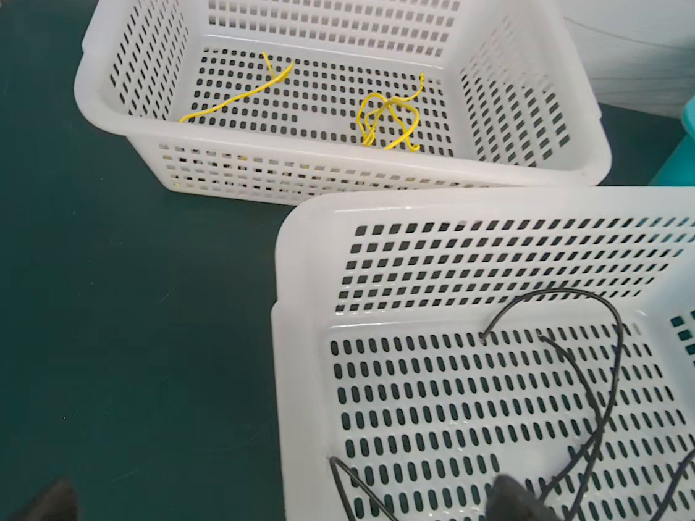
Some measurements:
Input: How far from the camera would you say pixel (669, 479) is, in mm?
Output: 314 mm
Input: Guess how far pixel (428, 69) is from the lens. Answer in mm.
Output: 469 mm
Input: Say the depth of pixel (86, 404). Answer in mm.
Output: 239 mm
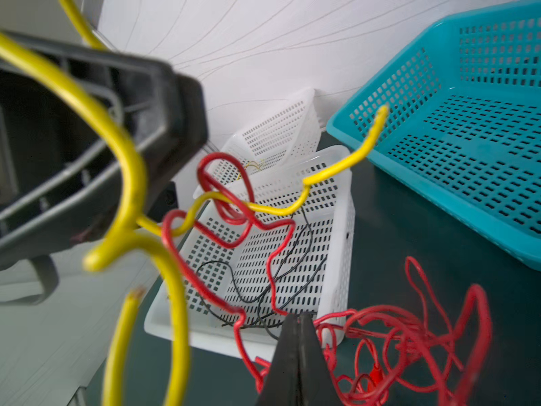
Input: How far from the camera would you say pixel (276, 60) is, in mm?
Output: 533 mm
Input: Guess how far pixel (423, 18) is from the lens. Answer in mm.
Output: 367 mm
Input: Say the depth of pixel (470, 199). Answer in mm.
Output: 261 mm
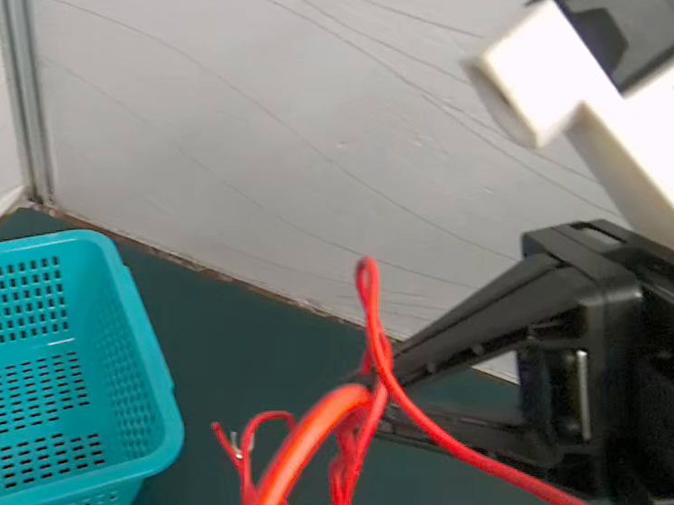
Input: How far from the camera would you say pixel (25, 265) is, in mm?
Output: 520 mm
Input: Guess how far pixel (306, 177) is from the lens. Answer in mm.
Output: 678 mm
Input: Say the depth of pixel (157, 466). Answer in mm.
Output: 378 mm
